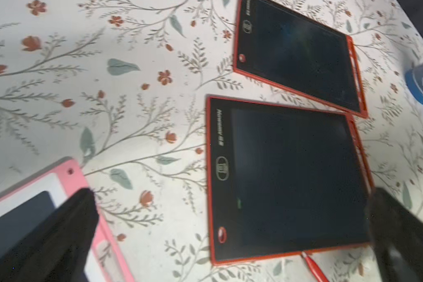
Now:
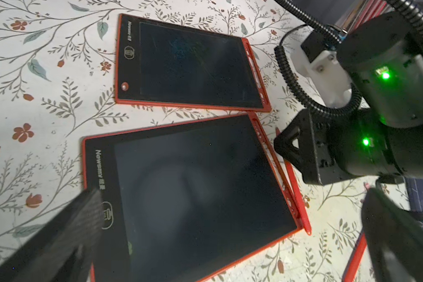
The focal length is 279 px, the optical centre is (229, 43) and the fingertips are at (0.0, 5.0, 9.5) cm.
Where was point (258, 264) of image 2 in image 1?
[341, 259]
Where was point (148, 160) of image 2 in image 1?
[257, 131]
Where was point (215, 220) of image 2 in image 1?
[307, 204]
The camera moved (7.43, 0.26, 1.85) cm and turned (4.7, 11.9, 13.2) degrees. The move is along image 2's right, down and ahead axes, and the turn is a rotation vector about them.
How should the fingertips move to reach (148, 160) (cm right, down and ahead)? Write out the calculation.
In image 1: (257, 131)
Lens distortion: small
Without the rotation = (257, 131) rotated by (-4.7, -11.9, -13.2) degrees = (222, 154)
Shift in x = 222 - 148 = 74 px
Pixels from centre = 222 - 229 = -7 px
Depth = (focal length · move right - pixels from centre · move ahead) / shift = (279 · 7.43 - (-7) · 1.85) / 74 = (2072.97 - (-12.95)) / 74 = 2085.92 / 74 = 28.2 cm
Right of the camera ≈ -8.2 cm
Down from the camera ≈ 11.0 cm
From the fingertips = (right, down, depth) - fingertips = (-8.2, 11.0, 28.2) - (0.0, 5.0, 9.5) = (-8.2, 6.0, 18.7) cm
If I closed now, would that point be between the fingertips? no
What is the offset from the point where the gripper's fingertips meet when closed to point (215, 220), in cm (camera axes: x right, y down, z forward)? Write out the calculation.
In image 1: (307, 204)
Lens distortion: small
Without the rotation = (307, 204) rotated by (-4.7, -11.9, -13.2) degrees = (287, 211)
Shift in x = 287 - 215 = 72 px
Pixels from centre = 287 - 229 = 58 px
Depth = (focal length · move right - pixels from centre · move ahead) / shift = (279 · 7.43 - 58 · 1.85) / 72 = (2072.97 - 107.3) / 72 = 1965.67 / 72 = 27.3 cm
Right of the camera ≈ -1.4 cm
Down from the camera ≈ 16.3 cm
From the fingertips = (right, down, depth) - fingertips = (-1.4, 16.3, 27.3) - (0.0, 5.0, 9.5) = (-1.4, 11.3, 17.8) cm
If I closed now, would that point be between the fingertips? no
